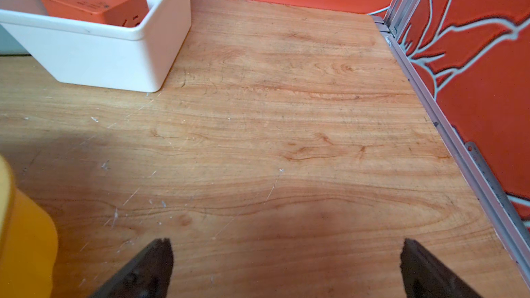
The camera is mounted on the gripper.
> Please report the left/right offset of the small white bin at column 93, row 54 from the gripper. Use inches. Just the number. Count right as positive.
-6.7
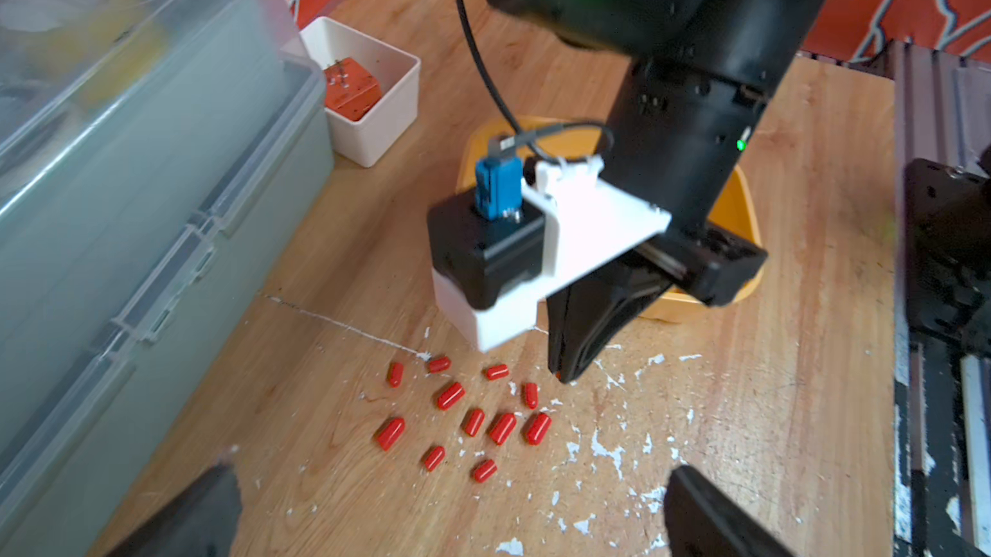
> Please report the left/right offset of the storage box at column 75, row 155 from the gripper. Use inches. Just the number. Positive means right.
-7.7
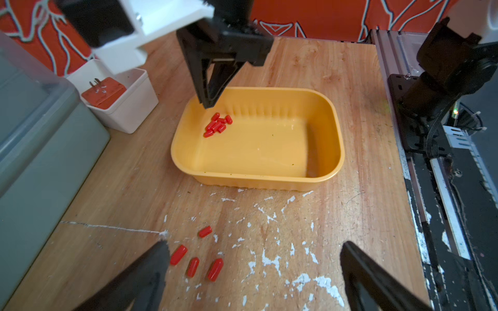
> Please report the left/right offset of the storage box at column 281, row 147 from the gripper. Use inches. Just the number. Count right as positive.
+2.1
